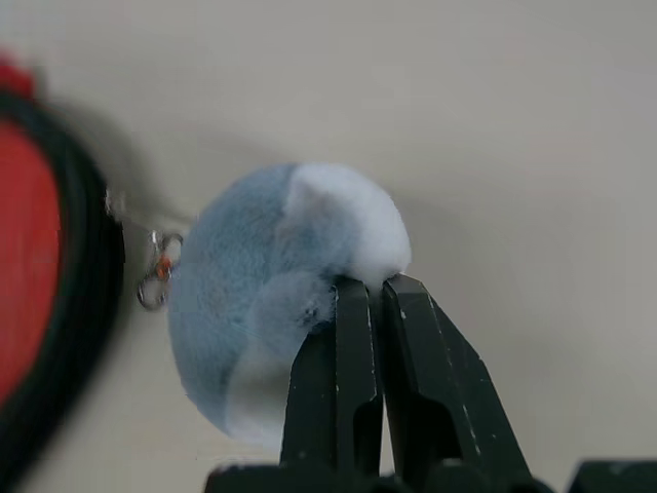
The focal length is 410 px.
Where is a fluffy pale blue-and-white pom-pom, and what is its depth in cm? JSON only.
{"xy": [277, 298], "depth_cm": 8.6}
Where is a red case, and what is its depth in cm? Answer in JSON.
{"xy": [31, 288], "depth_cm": 15.2}
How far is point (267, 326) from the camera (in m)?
0.086
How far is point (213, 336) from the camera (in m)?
0.090
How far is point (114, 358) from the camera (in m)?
0.151
